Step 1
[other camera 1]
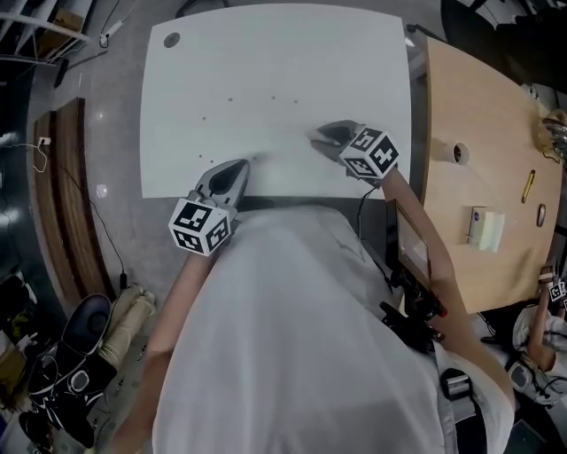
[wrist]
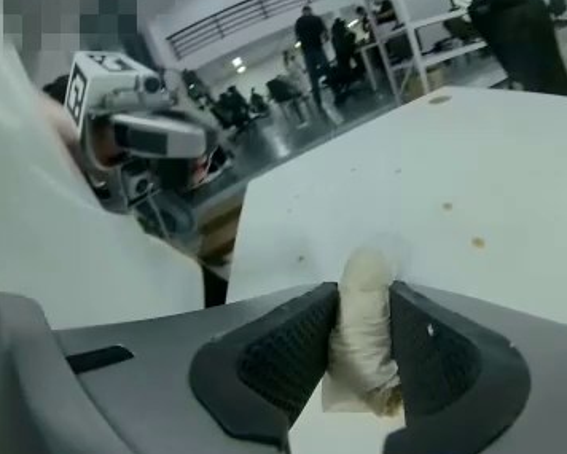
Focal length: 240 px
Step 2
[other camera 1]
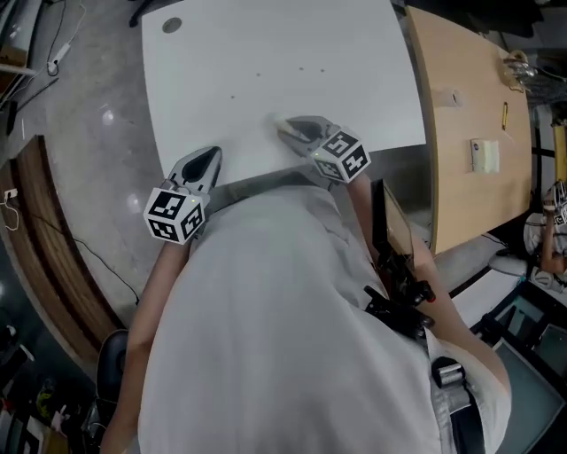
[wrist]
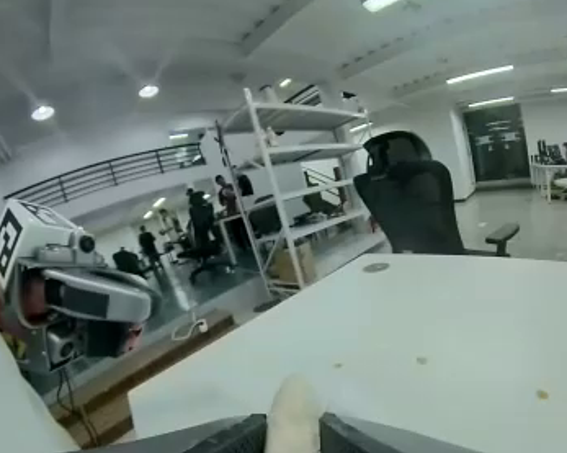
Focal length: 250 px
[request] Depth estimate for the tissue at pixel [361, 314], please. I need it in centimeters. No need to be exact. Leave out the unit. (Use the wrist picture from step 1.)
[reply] 11
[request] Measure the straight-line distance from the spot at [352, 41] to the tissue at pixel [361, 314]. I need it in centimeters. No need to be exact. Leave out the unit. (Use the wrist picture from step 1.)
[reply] 369
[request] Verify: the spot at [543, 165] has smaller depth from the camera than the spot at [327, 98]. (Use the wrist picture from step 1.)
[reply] yes
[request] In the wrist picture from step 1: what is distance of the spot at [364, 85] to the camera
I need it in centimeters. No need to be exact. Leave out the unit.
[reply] 309
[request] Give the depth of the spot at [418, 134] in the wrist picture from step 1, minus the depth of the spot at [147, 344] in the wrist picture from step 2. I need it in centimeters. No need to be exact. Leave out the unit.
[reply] -147
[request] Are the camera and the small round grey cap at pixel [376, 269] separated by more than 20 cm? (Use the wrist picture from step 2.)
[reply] yes
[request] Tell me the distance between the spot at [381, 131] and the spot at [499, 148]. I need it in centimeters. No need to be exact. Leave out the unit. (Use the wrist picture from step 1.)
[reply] 27
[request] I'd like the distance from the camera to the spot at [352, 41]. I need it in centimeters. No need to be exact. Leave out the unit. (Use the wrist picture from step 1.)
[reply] 261
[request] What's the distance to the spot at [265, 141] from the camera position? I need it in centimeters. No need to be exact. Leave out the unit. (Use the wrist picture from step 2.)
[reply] 223
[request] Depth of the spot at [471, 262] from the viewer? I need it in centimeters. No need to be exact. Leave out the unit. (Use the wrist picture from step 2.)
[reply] 39
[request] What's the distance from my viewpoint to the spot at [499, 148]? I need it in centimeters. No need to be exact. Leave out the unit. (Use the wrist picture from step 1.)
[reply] 21
